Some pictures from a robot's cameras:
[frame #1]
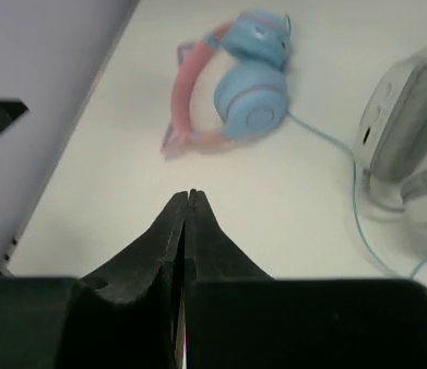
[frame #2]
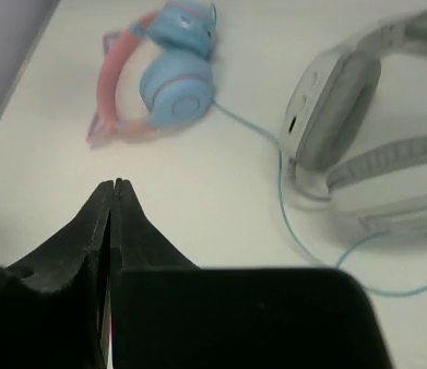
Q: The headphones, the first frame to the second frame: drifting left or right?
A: Left
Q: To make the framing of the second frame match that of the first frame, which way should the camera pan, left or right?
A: Left
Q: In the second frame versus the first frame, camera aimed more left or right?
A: Right
